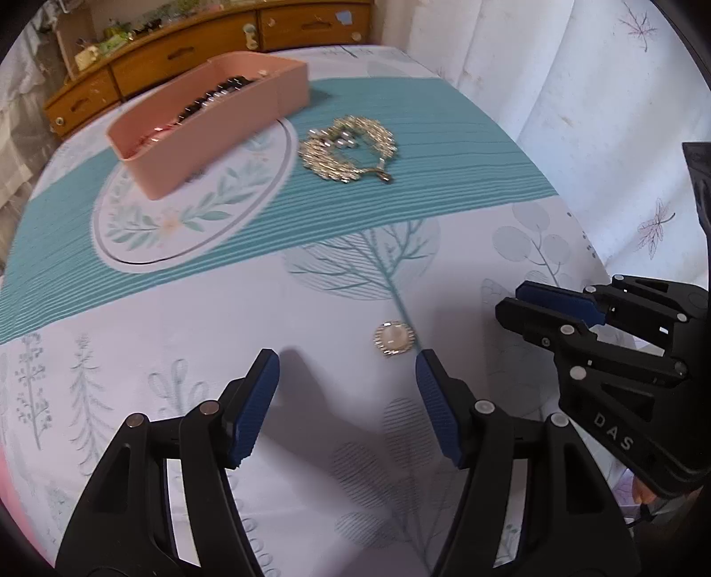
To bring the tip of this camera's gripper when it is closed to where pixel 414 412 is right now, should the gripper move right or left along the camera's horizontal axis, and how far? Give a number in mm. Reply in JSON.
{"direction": "right", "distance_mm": 33}

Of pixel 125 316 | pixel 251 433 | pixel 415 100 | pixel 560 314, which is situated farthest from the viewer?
pixel 415 100

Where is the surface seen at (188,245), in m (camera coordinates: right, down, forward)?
(-0.103, -0.021, 0.154)

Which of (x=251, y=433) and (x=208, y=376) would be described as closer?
(x=251, y=433)

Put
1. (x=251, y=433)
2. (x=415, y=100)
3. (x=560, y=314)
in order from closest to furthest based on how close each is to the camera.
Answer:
(x=251, y=433) → (x=560, y=314) → (x=415, y=100)

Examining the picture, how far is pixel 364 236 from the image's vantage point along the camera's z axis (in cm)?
16.3

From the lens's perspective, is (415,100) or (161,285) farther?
(415,100)

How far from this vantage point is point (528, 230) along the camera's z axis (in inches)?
6.95

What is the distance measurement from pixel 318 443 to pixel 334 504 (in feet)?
0.113

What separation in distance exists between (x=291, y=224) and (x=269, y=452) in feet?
0.424

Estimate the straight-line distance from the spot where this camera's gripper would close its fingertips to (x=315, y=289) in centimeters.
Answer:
3.7

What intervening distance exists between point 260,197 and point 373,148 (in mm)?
97

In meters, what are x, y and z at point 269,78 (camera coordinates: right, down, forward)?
(-0.065, -0.165, 0.174)

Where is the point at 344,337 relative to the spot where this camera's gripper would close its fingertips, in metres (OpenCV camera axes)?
(-0.002, -0.005, 0.005)

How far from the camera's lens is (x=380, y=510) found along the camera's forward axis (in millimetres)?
97

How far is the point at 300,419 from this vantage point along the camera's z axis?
11.6 cm

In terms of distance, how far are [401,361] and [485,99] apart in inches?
19.89

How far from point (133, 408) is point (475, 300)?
211 mm

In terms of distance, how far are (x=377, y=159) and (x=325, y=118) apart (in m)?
0.075

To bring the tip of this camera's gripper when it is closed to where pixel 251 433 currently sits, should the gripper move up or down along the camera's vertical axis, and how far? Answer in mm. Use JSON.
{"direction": "down", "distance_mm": 17}

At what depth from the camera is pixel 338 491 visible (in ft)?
0.331

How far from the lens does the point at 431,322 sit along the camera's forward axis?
14.1cm

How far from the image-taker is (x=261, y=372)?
0.098m

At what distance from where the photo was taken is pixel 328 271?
0.497 ft

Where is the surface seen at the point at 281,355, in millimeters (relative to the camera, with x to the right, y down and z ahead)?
(-34, 38, 129)

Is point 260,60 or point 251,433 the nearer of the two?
point 251,433

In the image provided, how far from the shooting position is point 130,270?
143 millimetres
